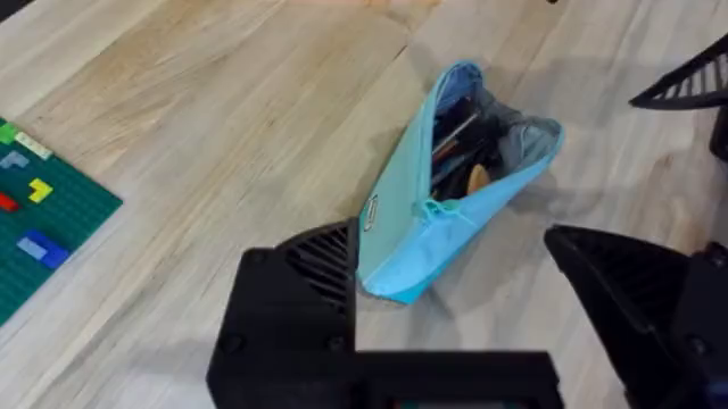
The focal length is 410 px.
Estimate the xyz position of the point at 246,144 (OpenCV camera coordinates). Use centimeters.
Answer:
(-10.9, -6.1, 39.5)

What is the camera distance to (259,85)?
0.423m

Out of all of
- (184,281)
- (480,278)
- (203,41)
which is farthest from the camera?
(203,41)

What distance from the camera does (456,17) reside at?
522mm

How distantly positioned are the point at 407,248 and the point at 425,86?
0.236 m

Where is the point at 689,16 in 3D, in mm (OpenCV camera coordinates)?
(500, -292, 630)

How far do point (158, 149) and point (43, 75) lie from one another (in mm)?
128

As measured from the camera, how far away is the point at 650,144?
50.9cm

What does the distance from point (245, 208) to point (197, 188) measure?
4.6 cm

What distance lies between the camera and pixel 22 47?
1.269ft

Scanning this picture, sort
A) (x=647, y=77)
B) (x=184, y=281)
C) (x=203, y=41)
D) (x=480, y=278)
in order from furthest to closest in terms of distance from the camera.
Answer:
1. (x=647, y=77)
2. (x=203, y=41)
3. (x=480, y=278)
4. (x=184, y=281)

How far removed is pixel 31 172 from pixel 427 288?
1.143ft

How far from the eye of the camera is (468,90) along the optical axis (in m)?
0.402

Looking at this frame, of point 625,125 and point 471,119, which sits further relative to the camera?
point 625,125

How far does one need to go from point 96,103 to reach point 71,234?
5.01 inches

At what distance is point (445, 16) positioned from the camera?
51.8 centimetres

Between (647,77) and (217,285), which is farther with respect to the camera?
(647,77)

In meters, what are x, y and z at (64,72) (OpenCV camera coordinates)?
(-0.276, -0.127, 0.385)

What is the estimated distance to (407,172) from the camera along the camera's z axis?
0.329 metres

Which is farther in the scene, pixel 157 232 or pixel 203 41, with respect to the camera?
pixel 203 41

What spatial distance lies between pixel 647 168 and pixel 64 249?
0.603 m

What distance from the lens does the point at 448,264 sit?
380 millimetres

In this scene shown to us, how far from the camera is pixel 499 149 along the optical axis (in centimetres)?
41.9
